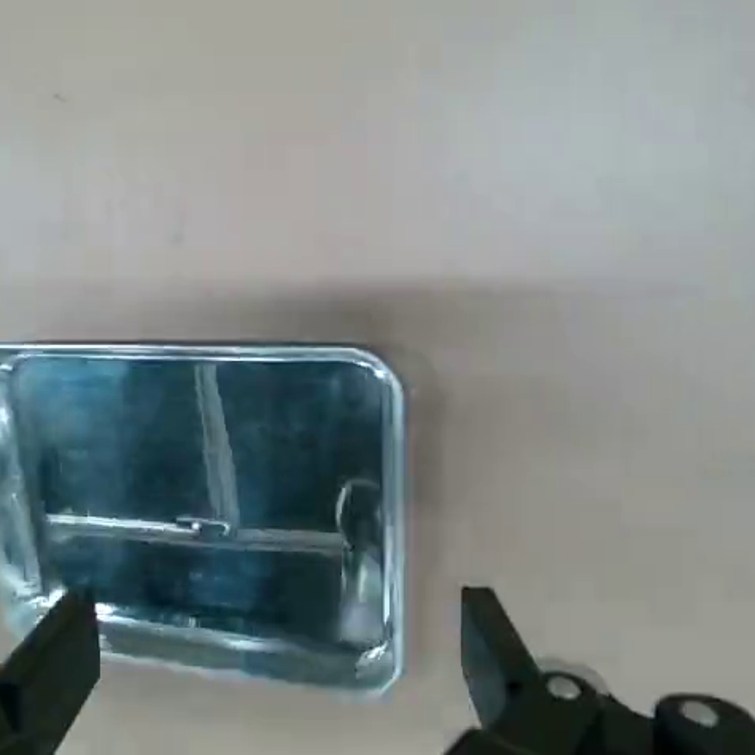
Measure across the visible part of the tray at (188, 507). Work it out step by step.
Actual span ~ 20.1 cm
Opposite edges: (183, 345), (183, 665)
Span in pixels = 665 - 345 = 320 px
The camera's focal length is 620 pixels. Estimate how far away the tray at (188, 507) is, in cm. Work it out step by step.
Depth = focal length * actual span / span in pixels = 620 * 20.1 / 320 = 38.9 cm
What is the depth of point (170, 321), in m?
0.356
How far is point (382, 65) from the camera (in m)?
0.296
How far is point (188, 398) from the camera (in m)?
0.359
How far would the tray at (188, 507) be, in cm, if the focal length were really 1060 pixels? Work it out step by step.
Depth = focal length * actual span / span in pixels = 1060 * 20.1 / 320 = 66.6 cm
